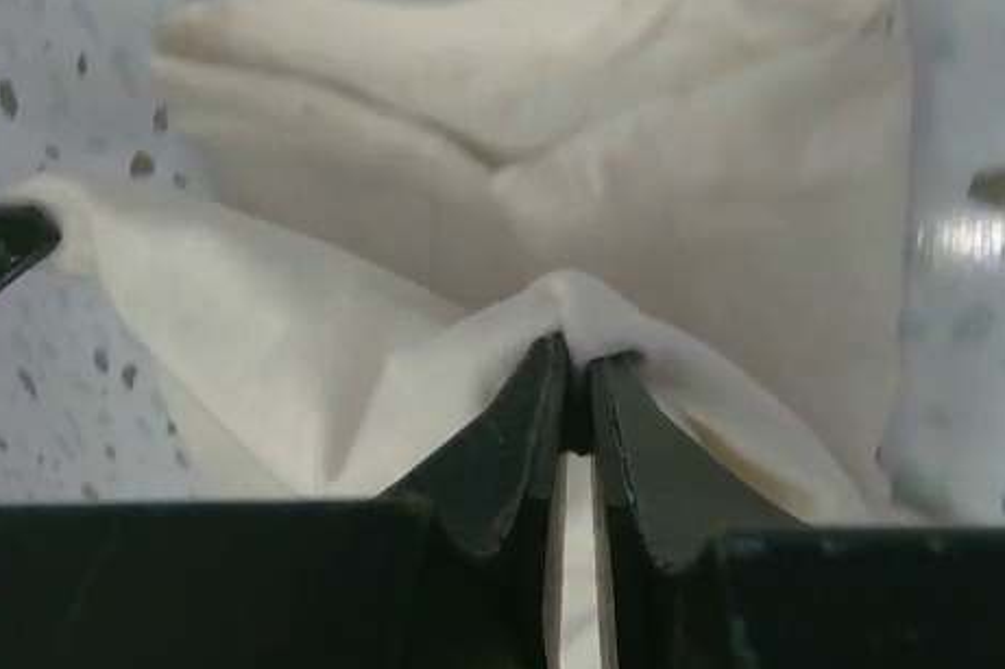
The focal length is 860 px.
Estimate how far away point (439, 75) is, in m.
0.260
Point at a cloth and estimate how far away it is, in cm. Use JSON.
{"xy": [639, 149], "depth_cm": 23.1}
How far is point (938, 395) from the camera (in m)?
0.227
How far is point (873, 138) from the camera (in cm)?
20.6
